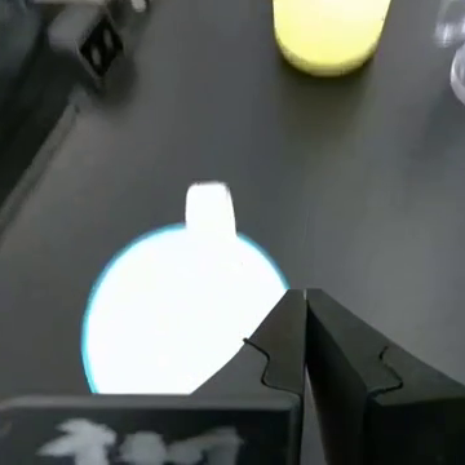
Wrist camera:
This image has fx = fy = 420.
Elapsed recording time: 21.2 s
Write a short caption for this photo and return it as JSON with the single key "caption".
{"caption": "A gripper above a dark surface with a bright white, blue-rimmed round object and a yellow item nearby"}
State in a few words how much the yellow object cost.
Can't tell from the photo
Forward gap along the tool axis between gripper tips and the white mug located at 175,322? Give it in centimeters. Return JSON.
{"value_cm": 5}
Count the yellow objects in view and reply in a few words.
One yellow object
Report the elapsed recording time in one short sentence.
The elapsed recording time is 21.2 s.
